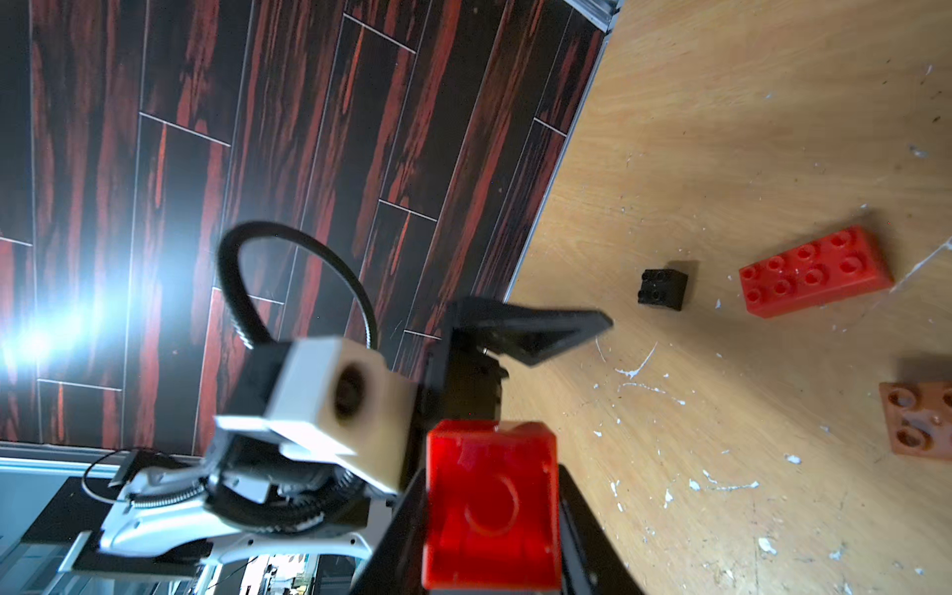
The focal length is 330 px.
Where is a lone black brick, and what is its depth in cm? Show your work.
Position in the image: (663, 288)
Endpoints: (659, 307), (666, 268)
Size in the image = √((666 - 659)² + (307 - 268)²) = 40 px
Real size ≈ 3.3 cm
Depth = focal length × real size / size in the image = 330 × 3.3 / 40 = 27.2 cm
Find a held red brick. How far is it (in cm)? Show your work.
Position in the image: (489, 504)
Endpoints: (428, 505), (559, 507)
Size in the image = √((559 - 428)² + (507 - 505)²) = 131 px
Real size ≈ 3.0 cm
Depth = focal length × real size / size in the image = 330 × 3.0 / 131 = 7.6 cm
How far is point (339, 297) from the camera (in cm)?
65.7
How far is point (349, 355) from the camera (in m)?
0.108
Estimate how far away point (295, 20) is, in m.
0.497
